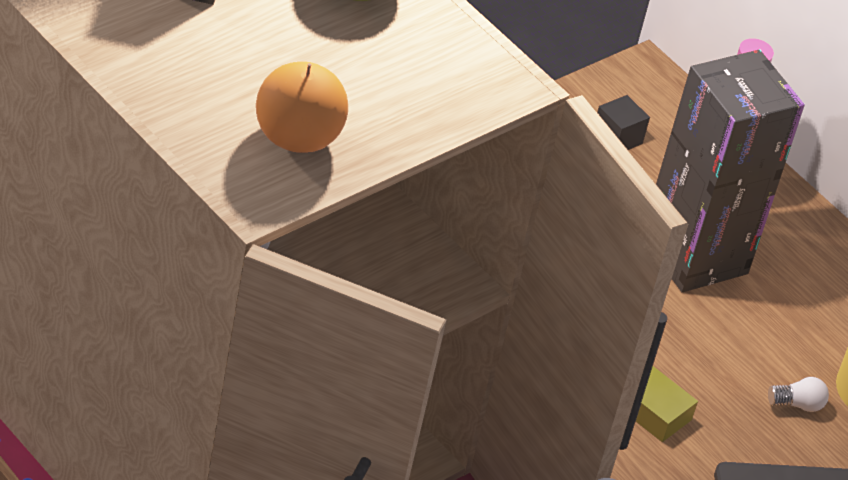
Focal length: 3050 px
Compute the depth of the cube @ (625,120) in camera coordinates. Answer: 8.9 ft
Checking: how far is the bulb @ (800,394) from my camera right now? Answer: 8.3 ft
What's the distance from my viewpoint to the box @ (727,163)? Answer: 8.2 ft
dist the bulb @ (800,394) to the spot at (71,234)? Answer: 2.2 ft
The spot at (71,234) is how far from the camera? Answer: 7.2 ft
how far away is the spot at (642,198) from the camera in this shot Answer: 6.9 ft
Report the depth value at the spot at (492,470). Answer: 7.9 ft
